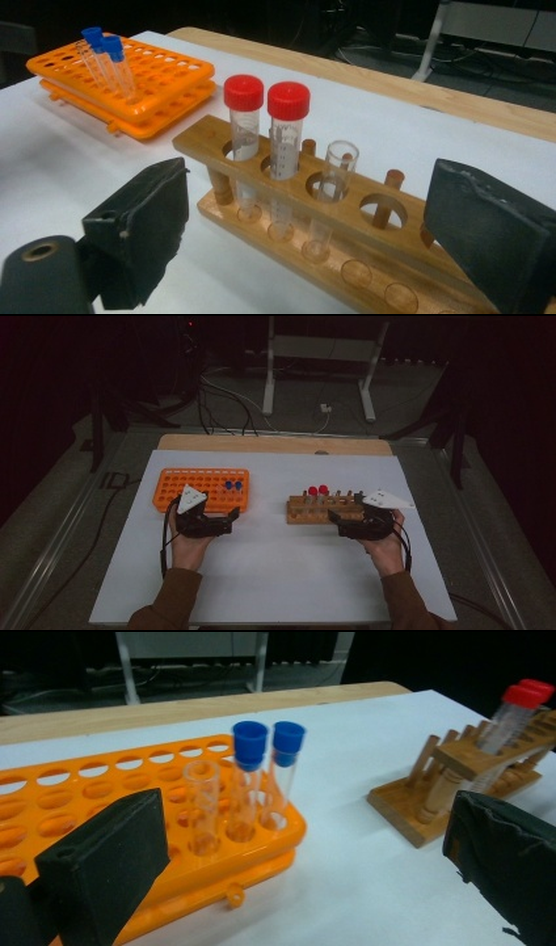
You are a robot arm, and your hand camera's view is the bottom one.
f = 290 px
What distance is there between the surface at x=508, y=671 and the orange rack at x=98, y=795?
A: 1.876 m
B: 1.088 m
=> B
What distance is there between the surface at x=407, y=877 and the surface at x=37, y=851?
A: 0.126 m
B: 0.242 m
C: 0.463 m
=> B
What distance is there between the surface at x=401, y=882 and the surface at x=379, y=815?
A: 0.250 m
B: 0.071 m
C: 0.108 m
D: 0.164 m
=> B
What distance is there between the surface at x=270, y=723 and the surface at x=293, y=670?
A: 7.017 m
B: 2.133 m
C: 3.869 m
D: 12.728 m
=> B
